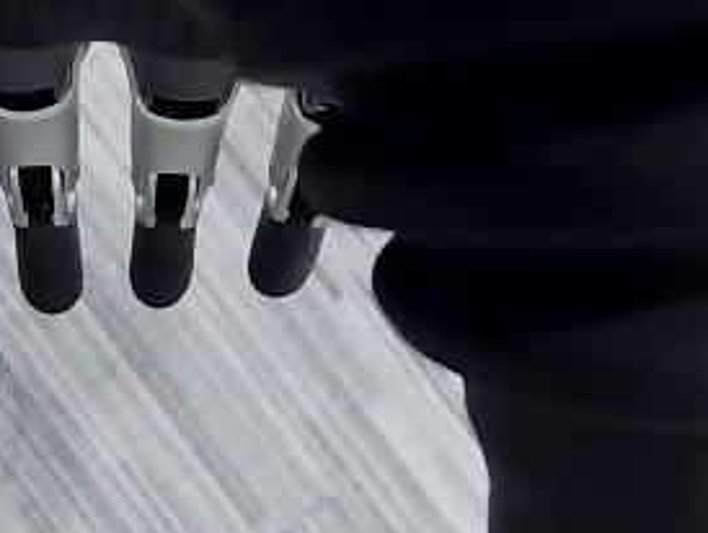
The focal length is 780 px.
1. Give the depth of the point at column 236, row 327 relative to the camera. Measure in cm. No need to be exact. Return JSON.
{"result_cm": 71}
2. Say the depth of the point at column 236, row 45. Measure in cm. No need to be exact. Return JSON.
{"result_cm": 7}
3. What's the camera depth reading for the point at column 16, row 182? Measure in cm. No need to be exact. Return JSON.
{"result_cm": 15}
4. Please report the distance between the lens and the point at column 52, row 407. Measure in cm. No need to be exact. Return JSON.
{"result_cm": 60}
